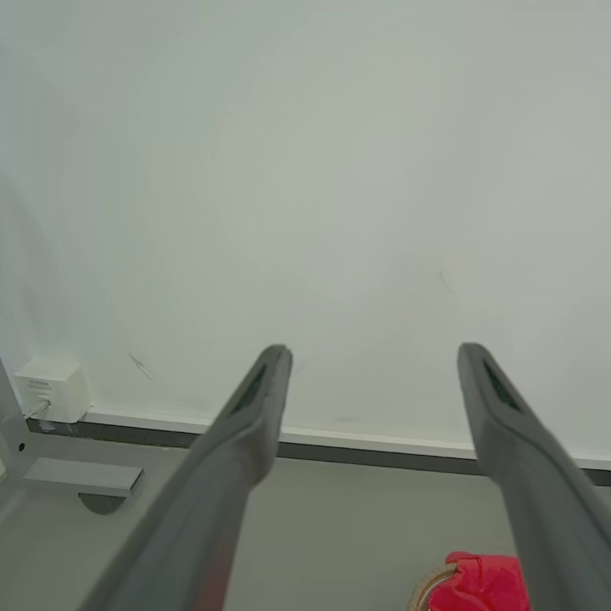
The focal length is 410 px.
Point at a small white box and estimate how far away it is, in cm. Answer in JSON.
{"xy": [53, 389], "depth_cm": 66.3}
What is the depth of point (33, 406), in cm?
67.8
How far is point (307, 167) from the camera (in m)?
0.533
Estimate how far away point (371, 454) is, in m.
0.763
